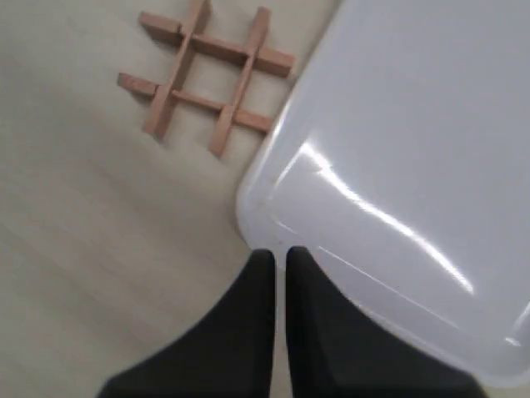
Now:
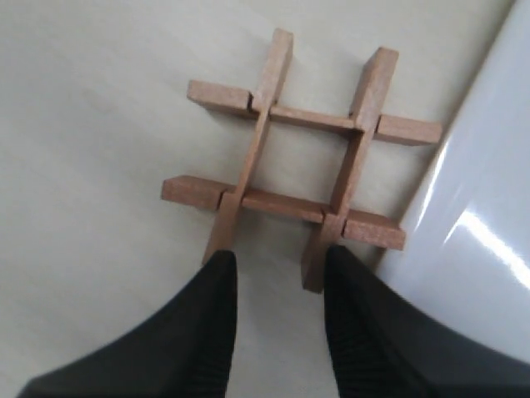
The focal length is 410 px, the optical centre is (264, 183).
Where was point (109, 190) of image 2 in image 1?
[77, 85]
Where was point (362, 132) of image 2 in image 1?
[247, 56]
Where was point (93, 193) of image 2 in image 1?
[66, 86]
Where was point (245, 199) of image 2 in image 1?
[173, 91]
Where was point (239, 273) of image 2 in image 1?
[165, 150]
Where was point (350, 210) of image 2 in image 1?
[241, 112]
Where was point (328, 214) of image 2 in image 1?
[226, 105]
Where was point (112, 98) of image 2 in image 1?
[85, 21]
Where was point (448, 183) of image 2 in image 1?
[303, 103]
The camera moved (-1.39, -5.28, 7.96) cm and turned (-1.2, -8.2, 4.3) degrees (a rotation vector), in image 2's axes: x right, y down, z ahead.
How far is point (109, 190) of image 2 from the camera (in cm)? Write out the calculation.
Same point in image 1: (77, 85)
Lens distortion: small
With the camera's turn undone = (77, 85) rotated by (1.2, 8.2, -4.3) degrees = (137, 93)
Shift in y = 93 - 190 = -97 px
Pixels from centre = 93 - 183 = -90 px
Depth = (focal length · move down - pixels from centre · move ahead) / shift = (410 · (-5.28) - (-90) · 7.96) / (-97) = (-2164.8 - (-716.4)) / (-97) = -1448.4 / (-97) = 14.9 cm
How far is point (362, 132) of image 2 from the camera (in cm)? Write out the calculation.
Same point in image 1: (247, 56)
Lens distortion: small
With the camera's turn undone = (247, 56) rotated by (1.2, 8.2, -4.3) degrees = (296, 46)
Shift in y = 46 - 132 = -86 px
Pixels from centre = 46 - 183 = -137 px
Depth = (focal length · move down - pixels from centre · move ahead) / shift = (410 · (-5.28) - (-137) · 7.96) / (-86) = (-2164.8 - (-1090.52)) / (-86) = -1074.28 / (-86) = 12.5 cm
